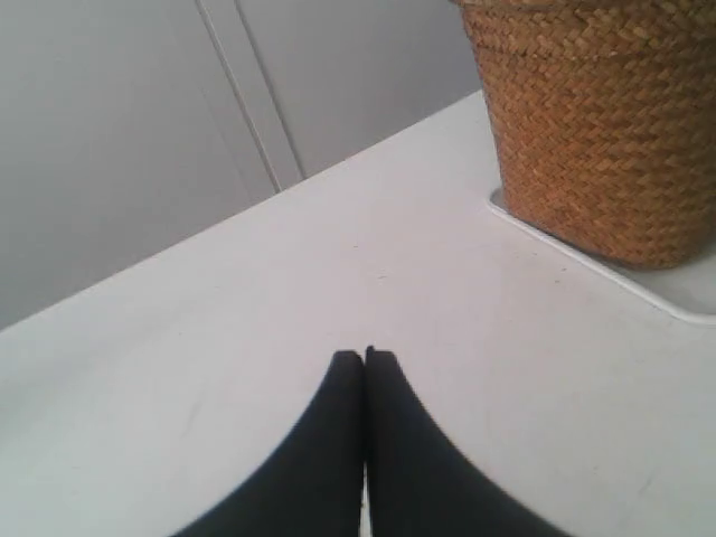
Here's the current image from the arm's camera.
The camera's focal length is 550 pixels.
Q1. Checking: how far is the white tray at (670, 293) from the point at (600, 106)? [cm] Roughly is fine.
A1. 15 cm

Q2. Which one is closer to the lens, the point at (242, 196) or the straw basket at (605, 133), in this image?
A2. the straw basket at (605, 133)

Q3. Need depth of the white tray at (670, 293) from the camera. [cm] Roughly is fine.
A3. 39 cm

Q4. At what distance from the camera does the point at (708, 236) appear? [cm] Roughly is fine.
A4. 39 cm

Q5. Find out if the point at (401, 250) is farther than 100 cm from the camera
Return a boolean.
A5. false

